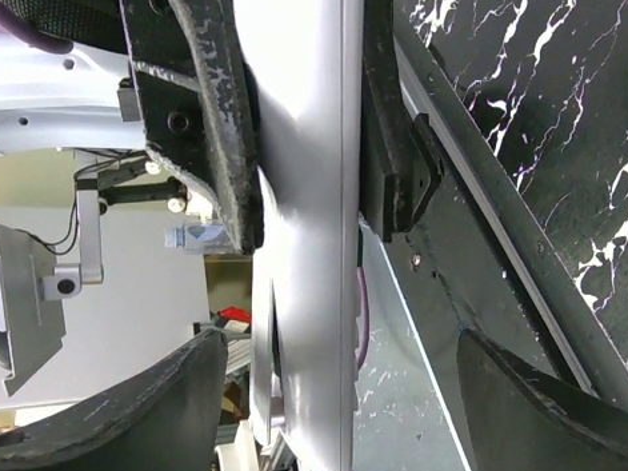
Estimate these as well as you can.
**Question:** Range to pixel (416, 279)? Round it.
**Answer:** Approximately 44cm.

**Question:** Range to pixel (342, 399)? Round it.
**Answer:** Approximately 13cm.

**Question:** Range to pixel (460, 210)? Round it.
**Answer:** Approximately 39cm.

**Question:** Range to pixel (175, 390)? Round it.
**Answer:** Approximately 10cm.

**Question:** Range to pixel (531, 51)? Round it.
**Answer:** Approximately 32cm.

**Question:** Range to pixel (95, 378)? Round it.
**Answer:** Approximately 223cm.

